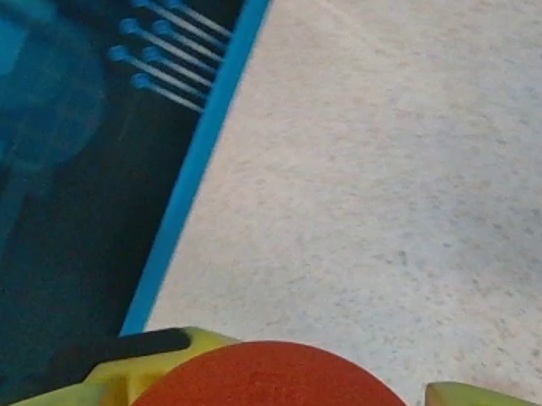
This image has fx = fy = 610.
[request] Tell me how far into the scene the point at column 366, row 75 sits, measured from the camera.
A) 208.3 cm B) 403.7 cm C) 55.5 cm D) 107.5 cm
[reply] C)
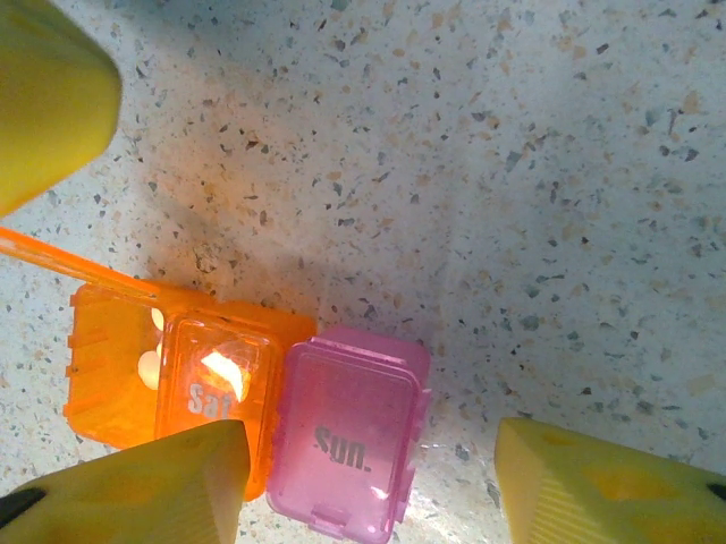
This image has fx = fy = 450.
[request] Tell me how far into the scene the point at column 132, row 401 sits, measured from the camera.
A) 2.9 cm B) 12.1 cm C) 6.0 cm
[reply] B)
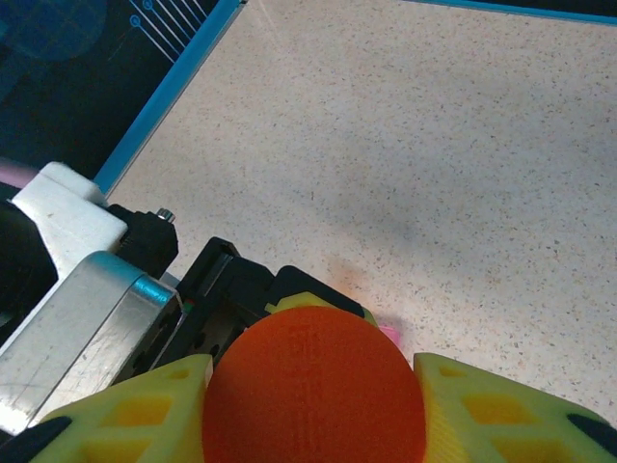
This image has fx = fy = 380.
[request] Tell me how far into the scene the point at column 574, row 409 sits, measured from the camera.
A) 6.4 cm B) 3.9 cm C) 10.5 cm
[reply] A)
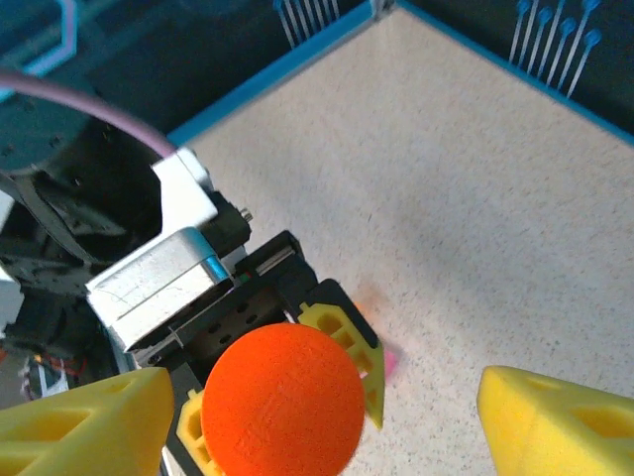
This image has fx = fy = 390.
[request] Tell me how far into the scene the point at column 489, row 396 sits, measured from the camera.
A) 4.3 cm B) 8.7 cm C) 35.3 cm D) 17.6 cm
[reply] B)
